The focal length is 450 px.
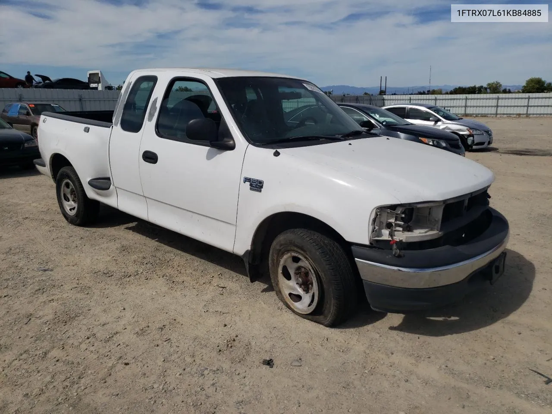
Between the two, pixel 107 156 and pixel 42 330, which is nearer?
pixel 42 330

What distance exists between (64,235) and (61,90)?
20.4m

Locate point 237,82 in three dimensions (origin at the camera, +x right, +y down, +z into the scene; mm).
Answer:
(-361, -1181, 4281)

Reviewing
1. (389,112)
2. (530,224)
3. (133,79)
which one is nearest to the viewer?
(133,79)

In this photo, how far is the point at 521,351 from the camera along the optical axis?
10.7ft

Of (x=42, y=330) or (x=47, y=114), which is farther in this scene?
(x=47, y=114)

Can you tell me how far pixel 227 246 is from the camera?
406cm

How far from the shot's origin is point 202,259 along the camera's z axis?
5074 millimetres

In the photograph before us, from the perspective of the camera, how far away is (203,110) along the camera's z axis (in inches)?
172

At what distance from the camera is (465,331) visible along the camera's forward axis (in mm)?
3543

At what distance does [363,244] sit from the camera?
3139mm

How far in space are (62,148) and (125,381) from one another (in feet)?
12.9

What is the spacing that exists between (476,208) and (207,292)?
98.3 inches

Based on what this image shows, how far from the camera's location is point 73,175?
5840mm

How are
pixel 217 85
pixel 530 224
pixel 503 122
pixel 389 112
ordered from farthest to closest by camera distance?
1. pixel 503 122
2. pixel 389 112
3. pixel 530 224
4. pixel 217 85

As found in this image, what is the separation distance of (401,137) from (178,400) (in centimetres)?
836

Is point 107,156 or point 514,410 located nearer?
point 514,410

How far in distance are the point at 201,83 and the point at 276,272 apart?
76.0 inches

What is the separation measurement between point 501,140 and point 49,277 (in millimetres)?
17030

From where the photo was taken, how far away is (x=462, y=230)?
3.43m

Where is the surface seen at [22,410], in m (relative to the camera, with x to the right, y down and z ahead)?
(-1.54, 1.23, 2.74)

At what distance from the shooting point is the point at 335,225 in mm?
3205

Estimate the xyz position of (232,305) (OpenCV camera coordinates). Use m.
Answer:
(-0.39, 0.87, 4.03)
